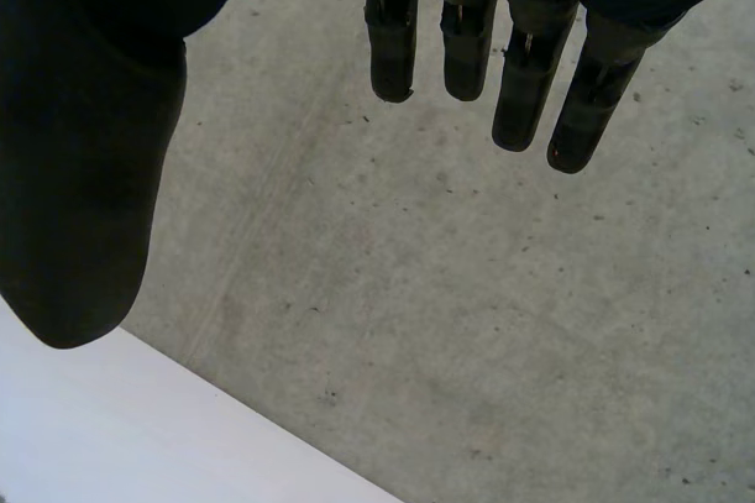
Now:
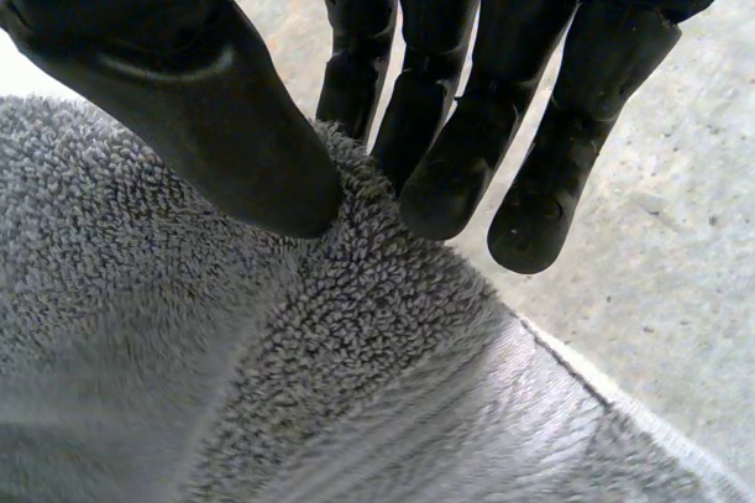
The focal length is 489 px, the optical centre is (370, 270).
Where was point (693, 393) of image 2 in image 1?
[651, 267]
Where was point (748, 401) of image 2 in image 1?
[699, 262]
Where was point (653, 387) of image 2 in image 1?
[614, 271]
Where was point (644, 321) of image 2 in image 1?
[593, 210]
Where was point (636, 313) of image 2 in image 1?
[585, 203]
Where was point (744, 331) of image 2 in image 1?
[684, 198]
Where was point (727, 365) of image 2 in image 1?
[675, 233]
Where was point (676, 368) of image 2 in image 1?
[631, 248]
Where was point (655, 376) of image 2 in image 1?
[614, 260]
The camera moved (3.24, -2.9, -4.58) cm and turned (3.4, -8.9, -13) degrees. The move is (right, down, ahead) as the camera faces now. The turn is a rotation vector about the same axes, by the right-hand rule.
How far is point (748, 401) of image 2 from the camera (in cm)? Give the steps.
Same point in image 1: (699, 262)
Lens distortion: small
Corrected for the turn = (699, 262) rotated by (-3.4, 8.9, 13) degrees = (814, 386)
Shift in x = 814 - 748 = 66 px
Pixels from centre = 814 - 370 = 444 px
Depth = (focal length * move right - pixels from centre * move ahead) / shift = (489 * 3.24 - 444 * (-4.58)) / 66 = (1584.36 - (-2033.52)) / 66 = 3617.88 / 66 = 54.8 cm
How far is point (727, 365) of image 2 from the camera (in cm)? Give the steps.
Same point in image 1: (675, 233)
Lens distortion: small
Corrected for the turn = (675, 233) rotated by (-3.4, 8.9, 13) degrees = (790, 347)
Shift in x = 790 - 727 = 63 px
Pixels from centre = 790 - 370 = 420 px
Depth = (focal length * move right - pixels from centre * move ahead) / shift = (489 * 3.24 - 420 * (-4.58)) / 63 = (1584.36 - (-1923.6)) / 63 = 3507.96 / 63 = 55.7 cm
